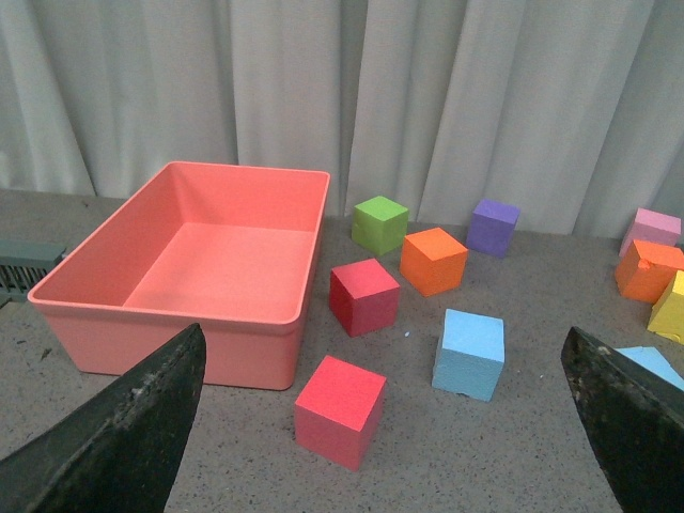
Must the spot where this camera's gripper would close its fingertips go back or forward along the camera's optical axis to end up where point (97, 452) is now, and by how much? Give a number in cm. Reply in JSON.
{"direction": "back", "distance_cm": 3.9}

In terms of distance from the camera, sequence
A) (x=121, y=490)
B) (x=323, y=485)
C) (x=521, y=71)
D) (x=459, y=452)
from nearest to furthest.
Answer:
1. (x=121, y=490)
2. (x=323, y=485)
3. (x=459, y=452)
4. (x=521, y=71)

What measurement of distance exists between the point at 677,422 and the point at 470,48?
60.1 centimetres

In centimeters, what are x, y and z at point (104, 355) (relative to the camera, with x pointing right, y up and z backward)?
(-22.5, -8.8, -40.2)

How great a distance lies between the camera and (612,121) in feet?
2.08

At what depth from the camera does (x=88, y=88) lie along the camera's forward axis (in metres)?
0.67

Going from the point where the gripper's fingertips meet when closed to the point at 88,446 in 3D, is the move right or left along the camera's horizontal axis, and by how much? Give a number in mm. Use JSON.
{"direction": "left", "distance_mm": 48}

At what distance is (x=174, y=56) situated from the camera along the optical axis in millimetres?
608

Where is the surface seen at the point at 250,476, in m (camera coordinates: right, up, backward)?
(-0.074, -0.175, -0.348)

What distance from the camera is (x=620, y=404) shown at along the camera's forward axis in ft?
0.27

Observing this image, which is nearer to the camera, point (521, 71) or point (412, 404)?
point (412, 404)

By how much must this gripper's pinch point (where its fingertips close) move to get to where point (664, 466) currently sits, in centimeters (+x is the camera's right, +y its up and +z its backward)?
(4.5, -1.6, 2.9)

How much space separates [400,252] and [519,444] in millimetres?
326

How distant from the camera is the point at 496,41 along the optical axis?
56.4 cm

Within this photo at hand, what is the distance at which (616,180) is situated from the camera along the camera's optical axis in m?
0.67

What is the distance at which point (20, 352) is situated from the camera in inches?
17.54

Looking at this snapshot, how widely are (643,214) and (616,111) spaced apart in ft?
0.53

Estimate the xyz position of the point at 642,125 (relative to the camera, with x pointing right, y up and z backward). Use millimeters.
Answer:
(444, 202, -622)

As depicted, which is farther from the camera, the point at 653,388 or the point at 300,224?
the point at 300,224

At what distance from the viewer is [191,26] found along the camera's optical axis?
59.5cm

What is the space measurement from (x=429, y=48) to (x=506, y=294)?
0.36 metres

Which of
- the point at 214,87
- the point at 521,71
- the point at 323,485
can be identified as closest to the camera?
the point at 323,485

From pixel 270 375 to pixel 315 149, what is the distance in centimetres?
40.1

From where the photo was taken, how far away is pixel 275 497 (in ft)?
1.10

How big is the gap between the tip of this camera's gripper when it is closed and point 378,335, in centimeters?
40.1

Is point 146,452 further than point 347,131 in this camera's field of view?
No

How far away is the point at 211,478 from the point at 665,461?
0.35 m
